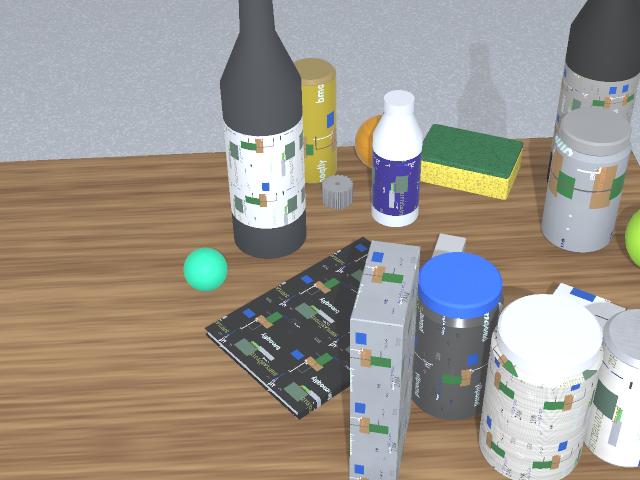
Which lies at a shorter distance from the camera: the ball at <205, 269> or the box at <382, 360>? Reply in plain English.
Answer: That would be the box.
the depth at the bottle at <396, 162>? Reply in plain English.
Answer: I'd say 101.3 cm.
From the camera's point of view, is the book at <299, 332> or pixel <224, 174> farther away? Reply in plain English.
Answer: Looks like pixel <224, 174>.
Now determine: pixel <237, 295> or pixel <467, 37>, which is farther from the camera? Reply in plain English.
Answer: Pixel <467, 37> is further.
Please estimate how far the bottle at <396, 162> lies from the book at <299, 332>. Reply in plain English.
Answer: Roughly 20.4 cm in a straight line.
